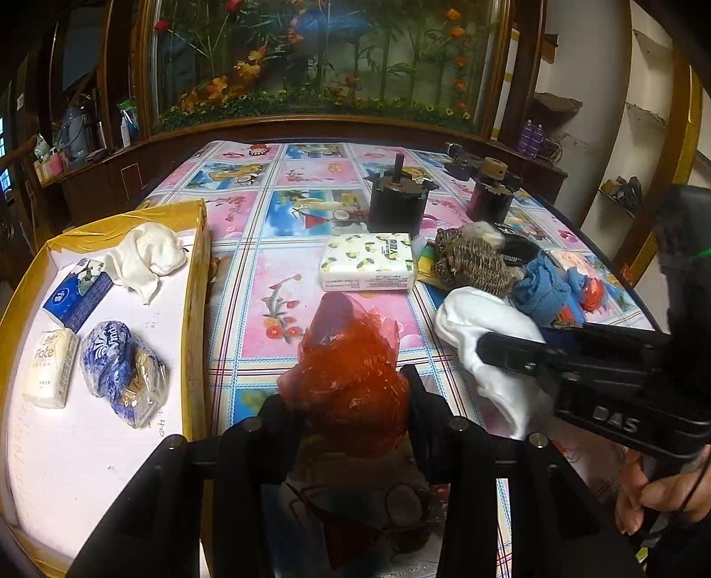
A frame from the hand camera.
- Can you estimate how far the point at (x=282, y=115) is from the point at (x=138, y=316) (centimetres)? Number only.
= 125.4
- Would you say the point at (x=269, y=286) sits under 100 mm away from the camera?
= No.
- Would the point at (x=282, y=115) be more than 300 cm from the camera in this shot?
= No.
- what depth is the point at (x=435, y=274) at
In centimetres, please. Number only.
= 22.5
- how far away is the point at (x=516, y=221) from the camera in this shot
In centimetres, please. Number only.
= 38.0
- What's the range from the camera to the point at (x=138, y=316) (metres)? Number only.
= 0.171
